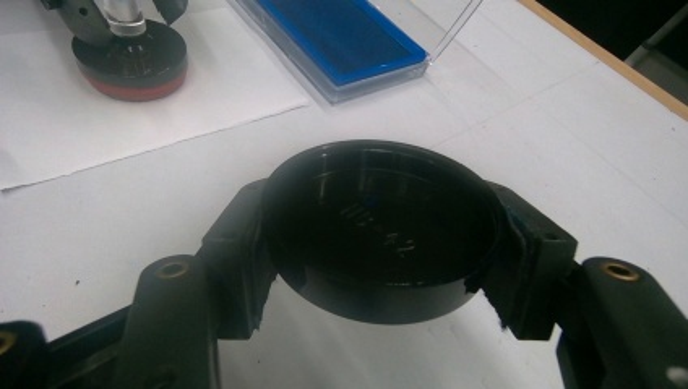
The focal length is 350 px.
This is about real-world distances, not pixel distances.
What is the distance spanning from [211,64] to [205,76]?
0.043 feet

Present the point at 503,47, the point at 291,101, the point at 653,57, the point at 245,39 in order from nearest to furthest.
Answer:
1. the point at 291,101
2. the point at 245,39
3. the point at 503,47
4. the point at 653,57

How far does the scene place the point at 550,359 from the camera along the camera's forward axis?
15.6 centimetres

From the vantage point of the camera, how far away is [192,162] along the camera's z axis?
16.9 cm

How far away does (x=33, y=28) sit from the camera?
19.4 centimetres

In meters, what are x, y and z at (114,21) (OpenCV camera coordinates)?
(-0.104, -0.078, 0.159)

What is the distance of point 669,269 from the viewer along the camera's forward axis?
8.17 inches

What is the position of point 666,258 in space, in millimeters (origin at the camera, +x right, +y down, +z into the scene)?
(196, 39, 213)

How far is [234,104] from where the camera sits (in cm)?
19.8

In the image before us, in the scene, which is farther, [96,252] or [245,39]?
[245,39]

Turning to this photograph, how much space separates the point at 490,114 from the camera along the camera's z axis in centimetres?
25.5

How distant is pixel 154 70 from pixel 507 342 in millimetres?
207

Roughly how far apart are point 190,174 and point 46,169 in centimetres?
5.7

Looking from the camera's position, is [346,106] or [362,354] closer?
[362,354]

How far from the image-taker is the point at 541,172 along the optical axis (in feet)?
0.757

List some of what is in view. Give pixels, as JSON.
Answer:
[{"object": "shallow round cap", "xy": [382, 232]}]

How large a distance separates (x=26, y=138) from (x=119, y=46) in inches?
2.28

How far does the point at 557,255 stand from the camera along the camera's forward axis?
0.227 ft
